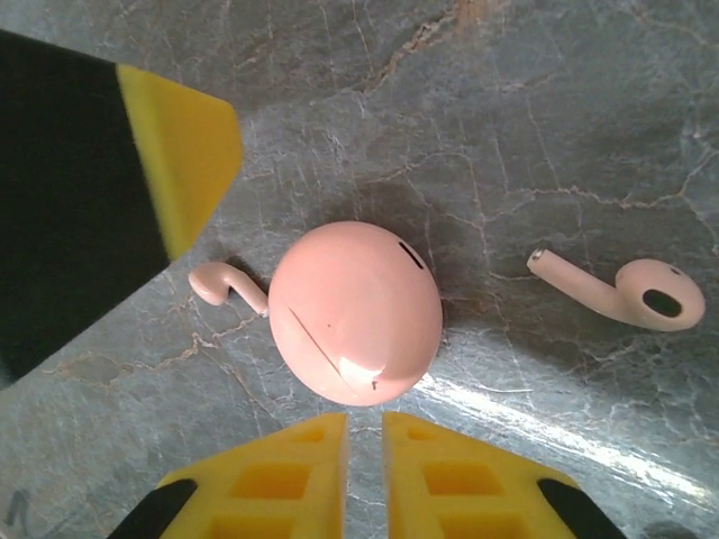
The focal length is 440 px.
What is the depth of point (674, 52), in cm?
8.2
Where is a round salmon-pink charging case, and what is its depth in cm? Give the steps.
Pixel: (357, 326)
Edges: (290, 249), (419, 378)
Size in pixels = sqrt((419 - 290)^2 + (378 - 249)^2) = 182 px
True size: about 4.7 cm
Depth = focal length * true size / size in pixels = 440 * 4.7 / 182 = 11.4 cm
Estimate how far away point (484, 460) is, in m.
0.069
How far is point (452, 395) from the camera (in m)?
0.121
